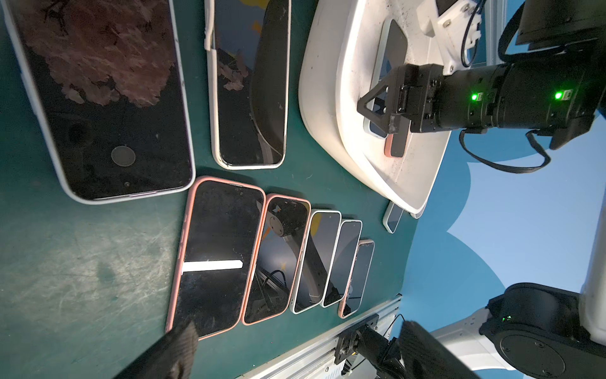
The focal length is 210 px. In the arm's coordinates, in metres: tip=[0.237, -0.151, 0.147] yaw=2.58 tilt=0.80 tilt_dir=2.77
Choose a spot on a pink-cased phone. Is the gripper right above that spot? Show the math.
Pink-cased phone: at (200, 179)
Where the gripper would land: (192, 232)
Offset right in the image ≈ 0.012 m
Offset up in the image ≈ 0.041 m
Image right, in the arm's axes = (cos(yaw), sin(yaw)) = (cos(2.58), sin(2.58)) = (-0.846, 0.533)
Image up, in the arm's axes = (-sin(yaw), cos(yaw)) = (-0.533, -0.846)
Move = offset right × image right + offset up × image up = 0.012 × (-0.846, 0.533) + 0.041 × (-0.533, -0.846) = (-0.032, -0.028) m
Target = tip + move = (0.237, -0.151) + (-0.032, -0.028) = (0.205, -0.179) m
Distance to move = √((-0.032)² + (-0.028)²) = 0.043 m
Lined up (within 0.02 m)? 0.043 ≥ 0.02, so no
